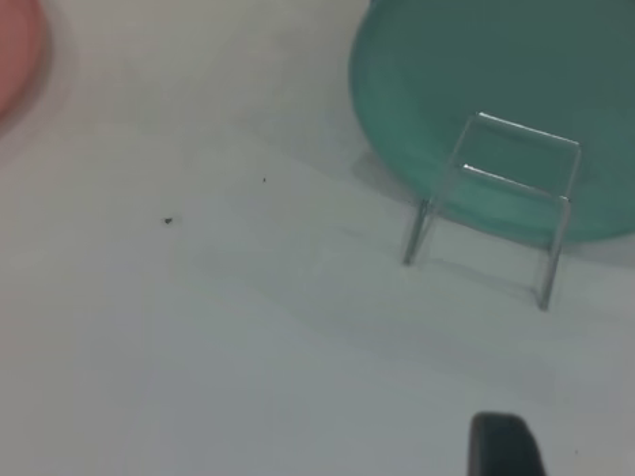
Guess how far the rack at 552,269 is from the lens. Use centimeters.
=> Somewhere near 50.4 centimeters.
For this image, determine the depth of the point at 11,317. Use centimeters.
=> Looks like 48.7 centimeters.
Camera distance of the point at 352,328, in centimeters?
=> I'd estimate 48.6 centimeters.
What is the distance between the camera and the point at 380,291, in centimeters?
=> I'd say 49.8 centimeters.
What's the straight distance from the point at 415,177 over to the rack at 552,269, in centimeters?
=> 10.1 centimeters or so.
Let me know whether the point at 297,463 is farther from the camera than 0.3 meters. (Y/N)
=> Y
